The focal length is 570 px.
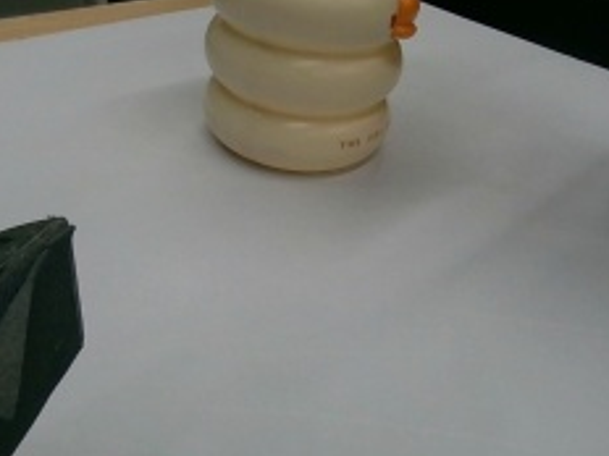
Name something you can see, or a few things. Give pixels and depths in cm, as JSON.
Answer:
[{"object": "holder", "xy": [303, 53], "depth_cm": 25.5}]

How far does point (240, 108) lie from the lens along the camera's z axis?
280 millimetres

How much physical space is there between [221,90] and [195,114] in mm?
56

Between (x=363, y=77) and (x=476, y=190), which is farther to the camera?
(x=476, y=190)

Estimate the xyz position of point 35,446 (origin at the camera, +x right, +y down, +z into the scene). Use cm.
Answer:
(-7.8, 6.3, 16.5)

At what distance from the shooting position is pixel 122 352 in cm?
19.5

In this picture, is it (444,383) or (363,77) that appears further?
(363,77)

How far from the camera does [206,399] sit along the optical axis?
186 mm

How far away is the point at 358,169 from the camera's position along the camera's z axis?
1.016 ft

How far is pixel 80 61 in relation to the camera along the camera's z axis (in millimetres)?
377

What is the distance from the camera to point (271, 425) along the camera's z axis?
0.181m

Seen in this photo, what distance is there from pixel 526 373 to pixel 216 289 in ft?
0.398

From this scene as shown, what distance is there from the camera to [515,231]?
0.285 metres

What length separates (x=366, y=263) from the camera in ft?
0.821

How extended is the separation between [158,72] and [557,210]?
26.1 cm

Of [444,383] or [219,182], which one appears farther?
[219,182]

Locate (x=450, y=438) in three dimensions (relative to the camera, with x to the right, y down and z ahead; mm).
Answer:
(47, 68, 187)
